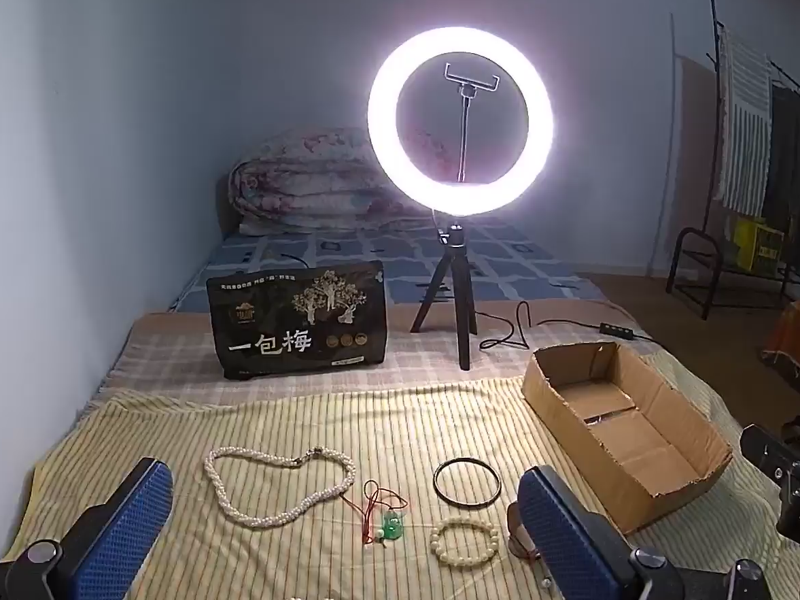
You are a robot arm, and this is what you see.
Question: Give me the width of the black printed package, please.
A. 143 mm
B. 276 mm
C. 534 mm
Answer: A. 143 mm

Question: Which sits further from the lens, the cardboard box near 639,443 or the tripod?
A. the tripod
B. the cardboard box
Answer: A. the tripod

